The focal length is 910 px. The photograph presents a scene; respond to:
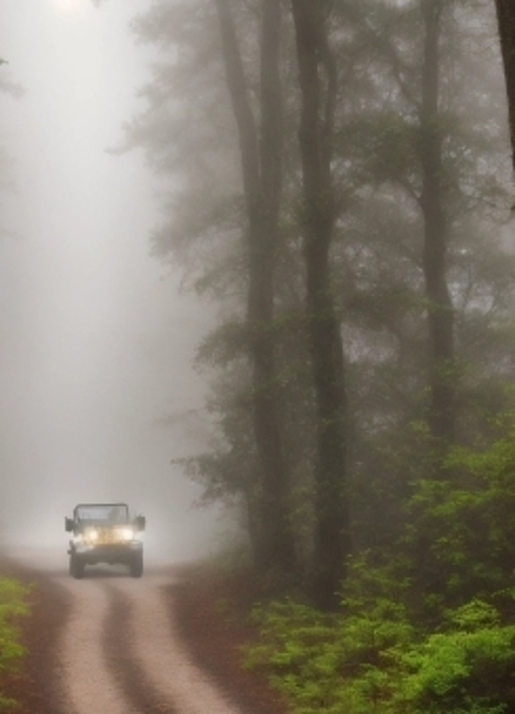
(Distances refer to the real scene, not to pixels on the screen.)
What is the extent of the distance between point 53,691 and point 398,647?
523 cm

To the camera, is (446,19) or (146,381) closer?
(446,19)

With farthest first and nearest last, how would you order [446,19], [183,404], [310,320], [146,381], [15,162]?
[146,381] > [183,404] > [15,162] > [446,19] > [310,320]

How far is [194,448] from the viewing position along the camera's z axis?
55.7m

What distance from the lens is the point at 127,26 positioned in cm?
2700

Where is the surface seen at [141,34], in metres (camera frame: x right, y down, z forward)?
(-3.29, -8.80, 26.18)

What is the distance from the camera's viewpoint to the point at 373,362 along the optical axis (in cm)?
2288

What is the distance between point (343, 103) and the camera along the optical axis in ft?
81.1

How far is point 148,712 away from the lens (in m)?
12.5

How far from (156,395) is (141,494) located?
9.14 m

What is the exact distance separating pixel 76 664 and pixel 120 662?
2.66ft

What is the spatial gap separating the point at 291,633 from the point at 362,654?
2395 millimetres

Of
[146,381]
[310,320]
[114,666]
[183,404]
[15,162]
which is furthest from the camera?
[146,381]

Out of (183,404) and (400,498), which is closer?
(400,498)

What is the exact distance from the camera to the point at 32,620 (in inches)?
712

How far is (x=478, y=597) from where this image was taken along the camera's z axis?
12.4m

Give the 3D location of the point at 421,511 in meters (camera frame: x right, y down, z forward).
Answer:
(3.12, 3.02, 17.49)

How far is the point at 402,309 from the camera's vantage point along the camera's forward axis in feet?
64.4

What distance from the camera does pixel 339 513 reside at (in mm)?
17557

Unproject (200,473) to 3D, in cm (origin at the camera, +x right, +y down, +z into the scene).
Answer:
(-151, 311, 2347)

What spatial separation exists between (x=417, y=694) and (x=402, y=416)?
1150 centimetres

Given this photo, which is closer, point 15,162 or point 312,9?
point 312,9

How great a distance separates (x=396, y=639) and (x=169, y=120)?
1922 cm
